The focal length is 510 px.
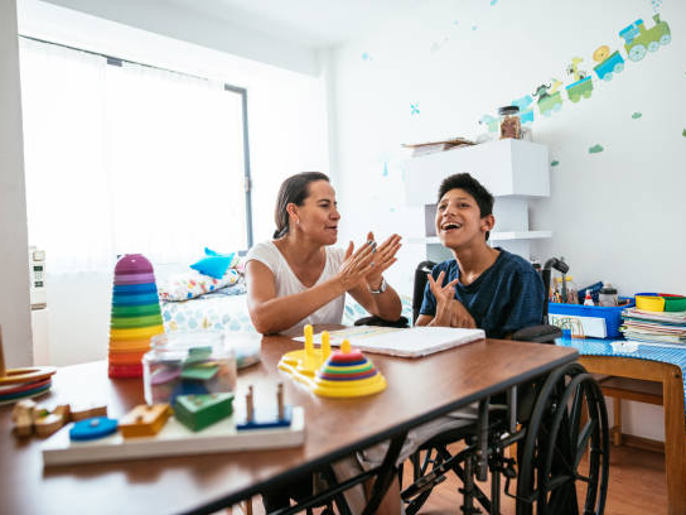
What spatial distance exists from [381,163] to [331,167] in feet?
1.56

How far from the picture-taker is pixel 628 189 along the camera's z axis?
98.4 inches

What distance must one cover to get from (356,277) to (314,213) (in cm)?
45

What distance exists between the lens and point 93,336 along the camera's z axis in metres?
3.57

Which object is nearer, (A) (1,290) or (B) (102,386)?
(B) (102,386)

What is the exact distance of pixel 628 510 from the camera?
1872 millimetres

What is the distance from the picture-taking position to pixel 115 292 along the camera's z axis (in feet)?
3.31

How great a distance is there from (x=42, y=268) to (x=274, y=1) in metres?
2.15

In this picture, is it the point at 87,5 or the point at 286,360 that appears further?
the point at 87,5

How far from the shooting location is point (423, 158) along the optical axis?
2919 mm

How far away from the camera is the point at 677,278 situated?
2363mm

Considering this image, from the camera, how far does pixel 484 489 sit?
83.7 inches

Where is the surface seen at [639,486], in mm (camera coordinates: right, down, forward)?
(1181, 911, 2060)

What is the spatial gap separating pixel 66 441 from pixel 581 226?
2596 millimetres

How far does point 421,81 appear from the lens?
3.42m

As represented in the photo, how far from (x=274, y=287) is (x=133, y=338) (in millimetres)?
769

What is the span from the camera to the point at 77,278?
3.49 m

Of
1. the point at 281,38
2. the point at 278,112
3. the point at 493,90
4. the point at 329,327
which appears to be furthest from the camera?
the point at 278,112

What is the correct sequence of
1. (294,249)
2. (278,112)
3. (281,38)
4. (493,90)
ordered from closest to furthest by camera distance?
(294,249)
(493,90)
(281,38)
(278,112)

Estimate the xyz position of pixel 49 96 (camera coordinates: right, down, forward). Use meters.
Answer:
(-1.96, -1.07, 3.37)

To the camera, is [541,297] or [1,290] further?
[1,290]

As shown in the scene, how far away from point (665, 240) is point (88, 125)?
3.58 m

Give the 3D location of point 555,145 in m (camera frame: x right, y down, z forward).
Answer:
(1.12, -0.59, 2.73)
